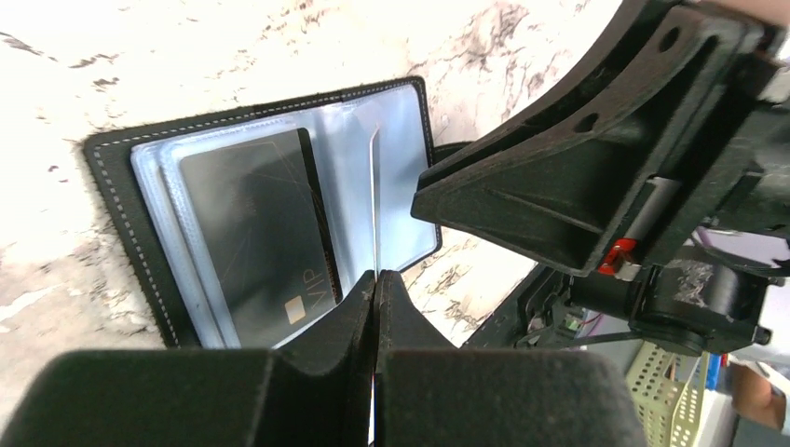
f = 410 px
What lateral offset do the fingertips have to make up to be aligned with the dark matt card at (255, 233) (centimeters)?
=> Something like 4.9 cm to the left.
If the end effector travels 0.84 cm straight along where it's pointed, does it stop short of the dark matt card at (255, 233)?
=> yes
